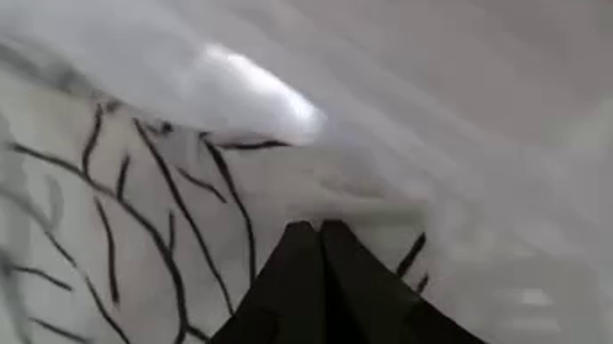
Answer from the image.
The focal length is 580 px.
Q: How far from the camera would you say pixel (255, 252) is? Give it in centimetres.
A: Pixel (255, 252) sits about 10.9 centimetres away.
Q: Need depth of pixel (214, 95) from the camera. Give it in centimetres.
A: Close to 10.8 centimetres.
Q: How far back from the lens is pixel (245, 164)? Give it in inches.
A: That's 4.3 inches.
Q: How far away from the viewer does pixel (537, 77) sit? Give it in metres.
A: 0.108 metres.
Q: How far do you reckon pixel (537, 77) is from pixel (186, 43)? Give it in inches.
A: Best guess: 2.6 inches.
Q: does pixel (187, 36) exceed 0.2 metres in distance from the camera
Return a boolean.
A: false
